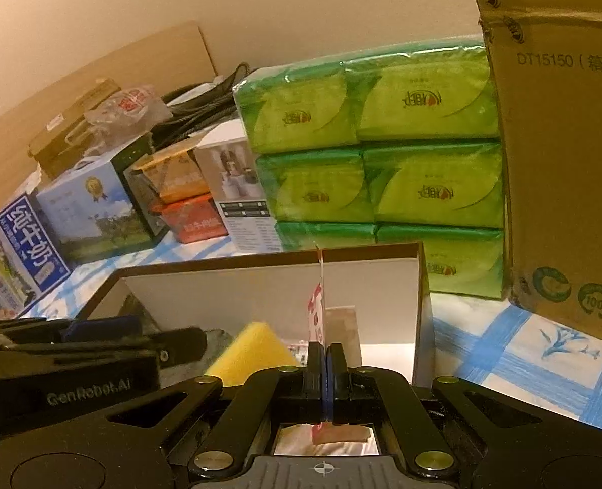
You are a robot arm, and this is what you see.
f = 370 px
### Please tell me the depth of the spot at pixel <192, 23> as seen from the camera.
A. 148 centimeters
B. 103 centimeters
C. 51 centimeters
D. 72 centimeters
A

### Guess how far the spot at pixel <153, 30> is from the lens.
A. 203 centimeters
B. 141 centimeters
B

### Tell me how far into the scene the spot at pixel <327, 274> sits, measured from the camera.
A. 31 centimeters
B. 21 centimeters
A

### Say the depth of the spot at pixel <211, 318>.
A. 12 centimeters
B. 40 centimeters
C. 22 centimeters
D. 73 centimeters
B

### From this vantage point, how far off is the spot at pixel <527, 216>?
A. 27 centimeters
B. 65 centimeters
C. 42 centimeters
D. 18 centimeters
A

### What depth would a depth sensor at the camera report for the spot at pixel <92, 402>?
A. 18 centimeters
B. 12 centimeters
B

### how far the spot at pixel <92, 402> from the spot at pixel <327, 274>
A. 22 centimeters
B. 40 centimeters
A

